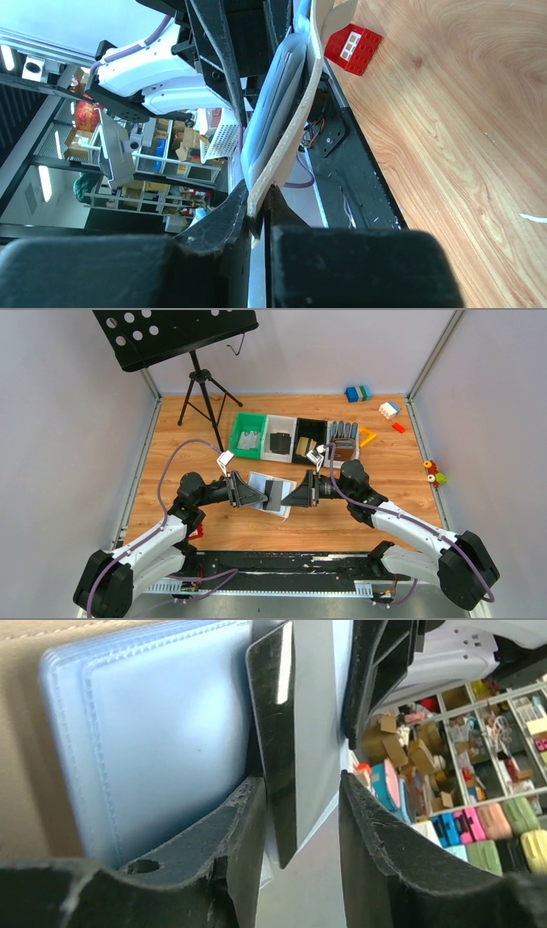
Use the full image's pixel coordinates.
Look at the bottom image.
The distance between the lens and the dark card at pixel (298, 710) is 14.8cm.
